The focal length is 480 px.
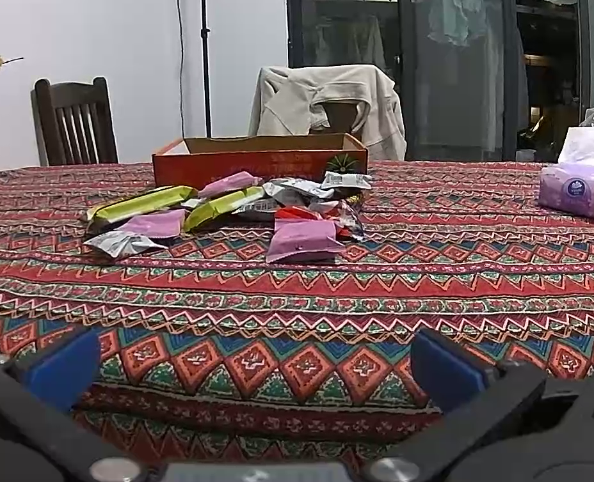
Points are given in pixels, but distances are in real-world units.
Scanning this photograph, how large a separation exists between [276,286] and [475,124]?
2.248 metres

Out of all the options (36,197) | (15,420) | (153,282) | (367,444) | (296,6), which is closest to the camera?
(15,420)

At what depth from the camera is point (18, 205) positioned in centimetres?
69.7

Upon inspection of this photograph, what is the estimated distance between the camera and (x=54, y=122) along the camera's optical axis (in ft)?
3.736

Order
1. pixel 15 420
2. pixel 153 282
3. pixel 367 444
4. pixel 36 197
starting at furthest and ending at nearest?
pixel 36 197
pixel 153 282
pixel 367 444
pixel 15 420

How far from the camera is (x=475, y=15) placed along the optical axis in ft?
7.086

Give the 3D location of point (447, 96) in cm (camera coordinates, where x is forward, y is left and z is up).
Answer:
(230.8, -79.1, 74.2)

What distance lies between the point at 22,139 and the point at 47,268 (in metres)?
0.827

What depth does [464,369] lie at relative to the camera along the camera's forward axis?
0.333 feet

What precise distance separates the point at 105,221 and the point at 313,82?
1231 mm

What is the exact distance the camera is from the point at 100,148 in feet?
4.802

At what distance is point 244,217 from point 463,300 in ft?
0.985

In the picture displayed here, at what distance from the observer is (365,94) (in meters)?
1.578

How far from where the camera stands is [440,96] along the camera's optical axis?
7.589 ft

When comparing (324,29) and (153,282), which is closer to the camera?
(153,282)

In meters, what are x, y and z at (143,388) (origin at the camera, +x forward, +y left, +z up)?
(0.289, 0.098, -0.097)

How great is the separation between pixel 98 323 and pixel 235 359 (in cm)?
12.0

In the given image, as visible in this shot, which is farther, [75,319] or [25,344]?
[75,319]

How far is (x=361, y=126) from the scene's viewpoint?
1.612 metres

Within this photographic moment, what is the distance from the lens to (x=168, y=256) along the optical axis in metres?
0.482

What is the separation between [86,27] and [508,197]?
1353mm

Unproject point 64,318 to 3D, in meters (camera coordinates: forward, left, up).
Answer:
(0.344, 0.184, -0.063)

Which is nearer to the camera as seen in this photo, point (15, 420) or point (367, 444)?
point (15, 420)
